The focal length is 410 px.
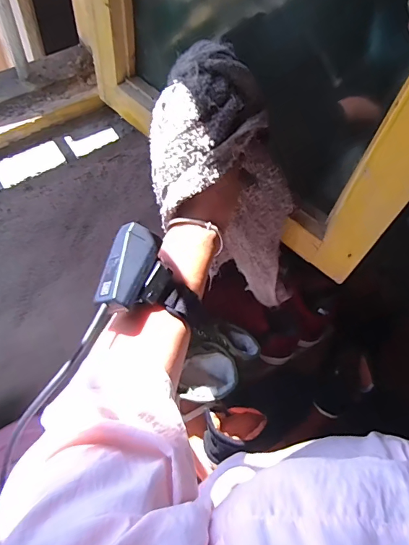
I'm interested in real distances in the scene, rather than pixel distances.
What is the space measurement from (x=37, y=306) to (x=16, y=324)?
0.045 meters

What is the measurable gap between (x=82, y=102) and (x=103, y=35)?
0.107 m

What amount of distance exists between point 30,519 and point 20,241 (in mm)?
432

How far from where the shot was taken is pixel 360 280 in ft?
3.082

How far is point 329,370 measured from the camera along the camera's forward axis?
32.23 inches

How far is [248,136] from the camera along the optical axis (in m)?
0.345

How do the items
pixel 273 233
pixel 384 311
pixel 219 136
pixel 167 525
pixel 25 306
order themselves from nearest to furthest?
pixel 167 525
pixel 219 136
pixel 273 233
pixel 25 306
pixel 384 311

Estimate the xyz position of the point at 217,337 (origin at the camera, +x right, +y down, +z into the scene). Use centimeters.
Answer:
(2.5, 12.6, 79.7)

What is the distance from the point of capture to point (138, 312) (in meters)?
0.323

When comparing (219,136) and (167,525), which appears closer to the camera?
(167,525)

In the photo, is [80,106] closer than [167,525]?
No

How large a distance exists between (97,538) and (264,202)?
29.9cm

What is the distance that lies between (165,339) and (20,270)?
38.0 centimetres

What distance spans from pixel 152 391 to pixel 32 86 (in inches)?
17.40

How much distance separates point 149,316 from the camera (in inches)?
12.69

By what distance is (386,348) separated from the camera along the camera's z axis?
930 mm

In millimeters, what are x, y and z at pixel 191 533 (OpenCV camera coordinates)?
(-7, 128, 200)

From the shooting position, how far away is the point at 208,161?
0.342m

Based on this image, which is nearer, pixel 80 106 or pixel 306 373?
pixel 80 106

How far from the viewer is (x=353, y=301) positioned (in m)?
0.950

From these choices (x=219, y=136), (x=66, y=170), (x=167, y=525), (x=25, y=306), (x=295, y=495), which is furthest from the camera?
(x=25, y=306)

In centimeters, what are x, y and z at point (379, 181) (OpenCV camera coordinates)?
(13.9, -7.2, 32.4)

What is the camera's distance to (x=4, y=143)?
50.5 cm
